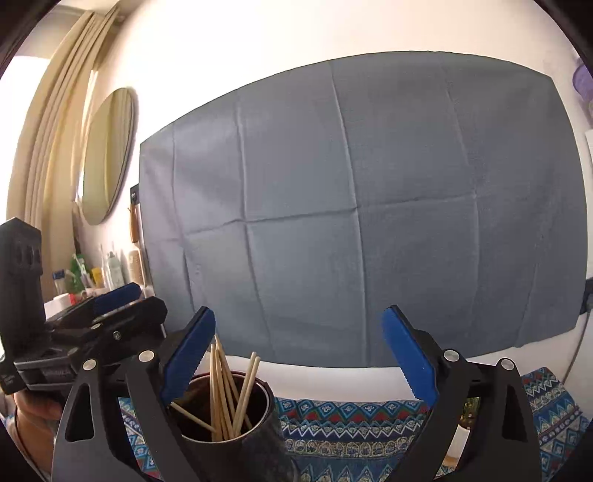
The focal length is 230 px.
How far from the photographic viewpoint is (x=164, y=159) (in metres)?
0.495

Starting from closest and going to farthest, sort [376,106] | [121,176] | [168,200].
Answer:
[376,106], [168,200], [121,176]

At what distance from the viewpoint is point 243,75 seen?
0.393 m

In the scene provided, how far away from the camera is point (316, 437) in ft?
0.795

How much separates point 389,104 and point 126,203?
2.502 ft

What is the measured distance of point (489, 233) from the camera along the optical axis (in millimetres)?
280

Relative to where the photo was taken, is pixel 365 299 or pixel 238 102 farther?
pixel 238 102

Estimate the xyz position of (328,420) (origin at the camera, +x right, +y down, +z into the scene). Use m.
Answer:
(0.052, 0.270, 0.276)

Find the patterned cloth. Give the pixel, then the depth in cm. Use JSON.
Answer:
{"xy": [352, 426], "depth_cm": 25.4}

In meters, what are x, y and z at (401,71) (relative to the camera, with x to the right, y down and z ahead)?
(0.193, -0.321, 0.290)

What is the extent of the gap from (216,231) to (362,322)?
0.340m

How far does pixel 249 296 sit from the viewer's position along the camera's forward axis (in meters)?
0.448

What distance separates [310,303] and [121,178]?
70.9 cm

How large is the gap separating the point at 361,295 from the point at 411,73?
0.420m

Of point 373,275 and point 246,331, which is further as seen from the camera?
point 246,331

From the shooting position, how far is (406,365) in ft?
0.259

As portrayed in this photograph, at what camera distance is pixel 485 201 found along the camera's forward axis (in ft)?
0.910

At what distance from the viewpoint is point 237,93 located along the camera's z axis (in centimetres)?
40.2
